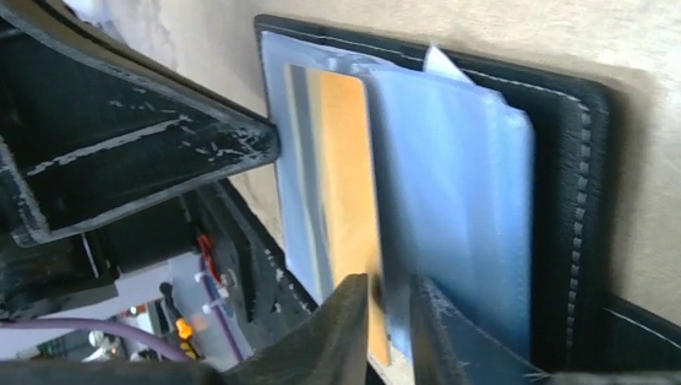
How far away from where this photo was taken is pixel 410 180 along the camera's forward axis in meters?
0.132

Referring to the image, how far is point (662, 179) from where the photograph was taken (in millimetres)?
79

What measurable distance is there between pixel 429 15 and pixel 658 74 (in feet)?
0.183

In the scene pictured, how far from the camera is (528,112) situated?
0.313 ft

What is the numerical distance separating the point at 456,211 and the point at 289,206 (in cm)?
10.5

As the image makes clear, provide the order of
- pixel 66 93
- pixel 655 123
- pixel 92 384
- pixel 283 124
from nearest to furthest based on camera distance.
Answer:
pixel 92 384 → pixel 655 123 → pixel 66 93 → pixel 283 124

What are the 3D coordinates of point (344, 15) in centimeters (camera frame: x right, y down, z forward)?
(0.2, -5.0, 15.1)

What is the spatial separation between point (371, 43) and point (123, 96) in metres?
0.089

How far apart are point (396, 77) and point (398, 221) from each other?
38 mm

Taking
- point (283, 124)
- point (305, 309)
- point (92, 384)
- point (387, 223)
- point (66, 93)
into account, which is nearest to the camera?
point (92, 384)

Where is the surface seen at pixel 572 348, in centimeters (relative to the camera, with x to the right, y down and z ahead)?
(4.6, 3.1, 10.1)

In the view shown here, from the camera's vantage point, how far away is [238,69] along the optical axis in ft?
0.820

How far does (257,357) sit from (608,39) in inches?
2.97

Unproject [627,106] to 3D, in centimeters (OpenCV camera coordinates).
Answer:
(4.6, -1.4, 8.1)

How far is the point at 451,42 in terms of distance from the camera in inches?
4.50

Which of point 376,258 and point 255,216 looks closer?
point 376,258

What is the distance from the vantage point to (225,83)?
0.908ft

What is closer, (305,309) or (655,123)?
(655,123)

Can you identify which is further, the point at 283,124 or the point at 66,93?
the point at 283,124

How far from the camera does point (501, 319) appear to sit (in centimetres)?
11.3

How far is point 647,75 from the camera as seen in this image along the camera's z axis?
76 mm

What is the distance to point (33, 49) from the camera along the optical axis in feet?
0.553

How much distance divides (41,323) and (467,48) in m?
0.328
